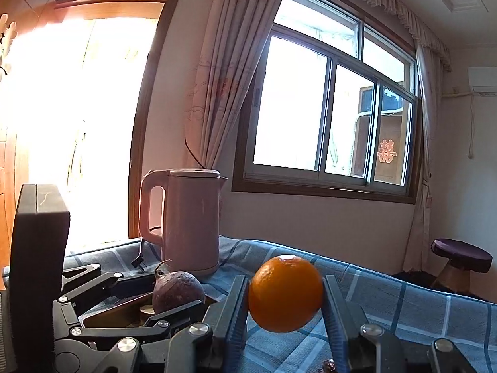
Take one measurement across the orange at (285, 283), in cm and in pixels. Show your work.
Real span ≈ 3.6 cm
Edge pixels: (285, 254), (285, 332)
Span in the image = 332 − 254 = 78 px
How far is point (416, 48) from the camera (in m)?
1.72
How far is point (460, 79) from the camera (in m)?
1.80
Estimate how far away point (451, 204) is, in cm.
210.9
